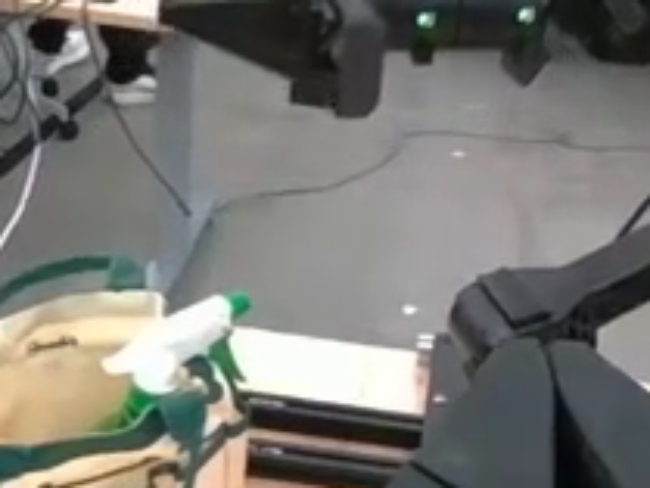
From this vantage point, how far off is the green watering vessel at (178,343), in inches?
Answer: 24.2
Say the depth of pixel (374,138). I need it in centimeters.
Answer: 354.4
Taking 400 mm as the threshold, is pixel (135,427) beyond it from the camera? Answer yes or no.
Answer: yes
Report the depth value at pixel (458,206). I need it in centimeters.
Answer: 310.3
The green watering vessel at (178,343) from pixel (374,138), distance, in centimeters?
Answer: 297.3
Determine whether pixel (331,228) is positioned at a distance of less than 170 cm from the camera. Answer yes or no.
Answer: no
